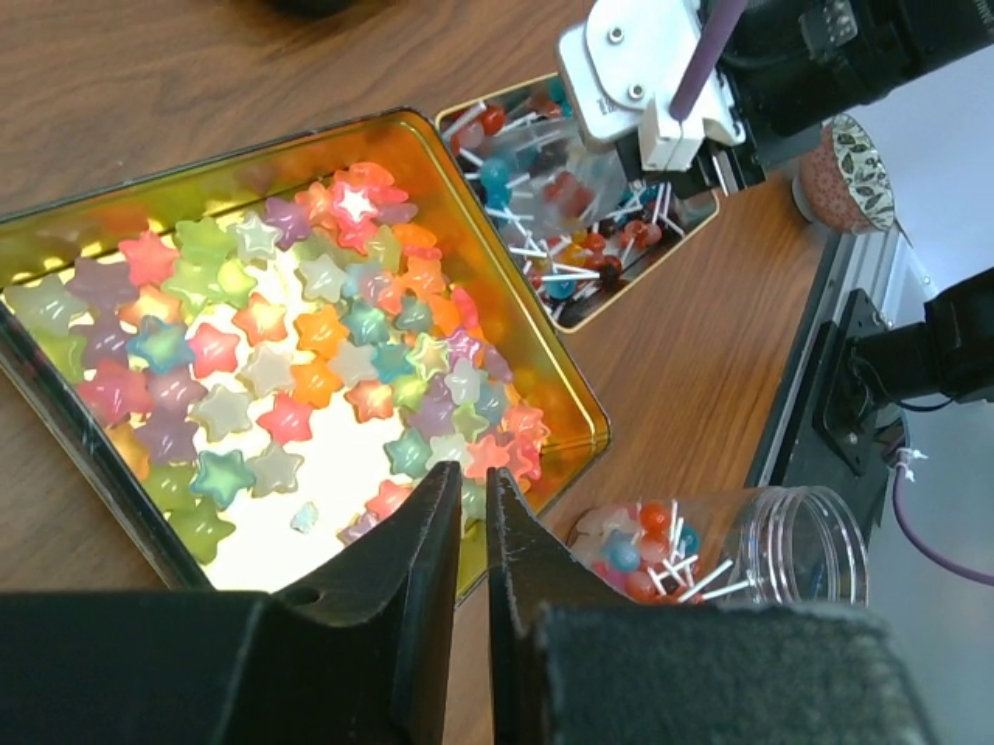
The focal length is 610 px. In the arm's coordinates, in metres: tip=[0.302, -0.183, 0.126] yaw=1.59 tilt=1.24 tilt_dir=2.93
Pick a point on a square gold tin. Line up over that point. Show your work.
Square gold tin: pixel (42, 239)
Where the gripper would land: (473, 477)
Offset right in the image ≈ -0.105 m
Offset up in the image ≈ 0.076 m
Image right, in the arm's axes = (cos(yaw), sin(yaw)) = (cos(1.59), sin(1.59)) = (-0.019, 1.000)
Image up, in the arm's axes = (-sin(yaw), cos(yaw)) = (-1.000, -0.019)
Move = offset right × image right + offset up × image up = -0.105 × (-0.019, 1.000) + 0.076 × (-1.000, -0.019) = (-0.074, -0.106) m
Target = tip + move = (0.302, -0.183) + (-0.074, -0.106) = (0.228, -0.289) m
Length of the move = √((-0.074)² + (-0.106)²) = 0.129 m
Already lined up (within 0.02 m)? 0.129 ≥ 0.02, so no
